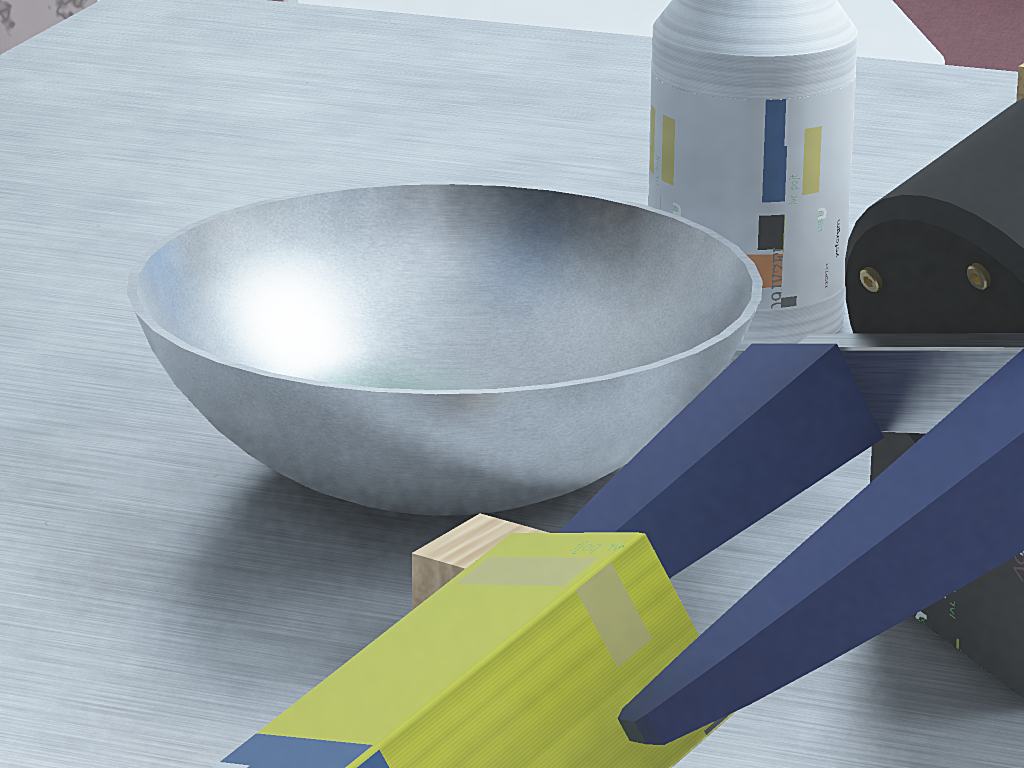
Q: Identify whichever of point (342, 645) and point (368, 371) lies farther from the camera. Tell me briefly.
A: Probably point (368, 371).
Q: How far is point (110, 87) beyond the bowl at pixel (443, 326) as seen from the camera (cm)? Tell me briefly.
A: Just about 32.4 centimetres.
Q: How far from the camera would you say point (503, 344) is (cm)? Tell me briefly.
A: I'd say 104.6 centimetres.
